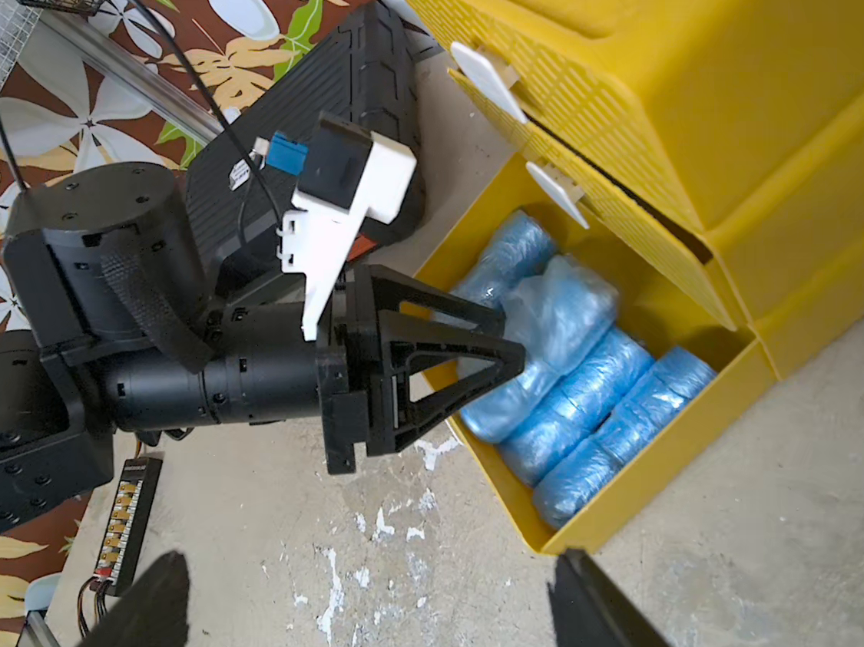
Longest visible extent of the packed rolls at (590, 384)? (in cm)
9.3

